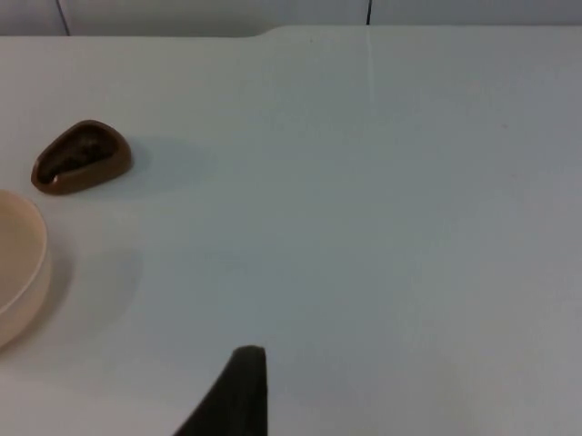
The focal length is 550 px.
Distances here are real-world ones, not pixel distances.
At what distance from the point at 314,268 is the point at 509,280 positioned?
161 millimetres

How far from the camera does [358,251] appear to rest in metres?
0.48

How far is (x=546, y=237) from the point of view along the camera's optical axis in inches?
19.27

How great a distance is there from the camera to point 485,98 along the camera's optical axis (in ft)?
2.04

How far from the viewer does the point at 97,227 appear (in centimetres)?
50.3

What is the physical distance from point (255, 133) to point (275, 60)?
0.14 meters

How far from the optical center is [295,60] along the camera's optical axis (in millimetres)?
677

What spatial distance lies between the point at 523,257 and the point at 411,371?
15.2cm

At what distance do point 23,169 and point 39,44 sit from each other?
0.24m

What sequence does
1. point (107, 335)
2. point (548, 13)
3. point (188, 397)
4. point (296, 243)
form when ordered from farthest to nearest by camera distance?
point (548, 13) → point (296, 243) → point (107, 335) → point (188, 397)

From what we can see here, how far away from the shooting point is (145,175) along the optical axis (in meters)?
0.55

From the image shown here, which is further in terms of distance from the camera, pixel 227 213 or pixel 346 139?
pixel 346 139

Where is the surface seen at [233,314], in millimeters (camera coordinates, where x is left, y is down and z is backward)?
(45, 65, -441)

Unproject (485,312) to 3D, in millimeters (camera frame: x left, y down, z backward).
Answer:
(-154, 62, -439)

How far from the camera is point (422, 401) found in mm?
392

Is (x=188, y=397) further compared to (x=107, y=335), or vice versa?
(x=107, y=335)

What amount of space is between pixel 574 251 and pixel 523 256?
4.5cm

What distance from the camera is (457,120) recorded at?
0.60 meters

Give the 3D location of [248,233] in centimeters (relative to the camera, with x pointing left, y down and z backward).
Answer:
(3.7, 0.0, -49.5)

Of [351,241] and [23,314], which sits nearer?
[23,314]

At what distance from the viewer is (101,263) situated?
476mm

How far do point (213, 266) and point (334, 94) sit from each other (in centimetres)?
27.1

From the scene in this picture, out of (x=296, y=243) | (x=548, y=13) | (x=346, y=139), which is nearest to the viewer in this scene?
(x=296, y=243)
